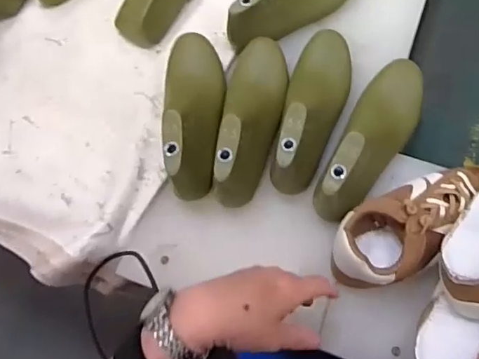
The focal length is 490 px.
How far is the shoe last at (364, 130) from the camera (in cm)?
58.4
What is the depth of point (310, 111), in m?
0.573
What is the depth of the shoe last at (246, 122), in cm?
60.7
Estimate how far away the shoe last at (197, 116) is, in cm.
60.9
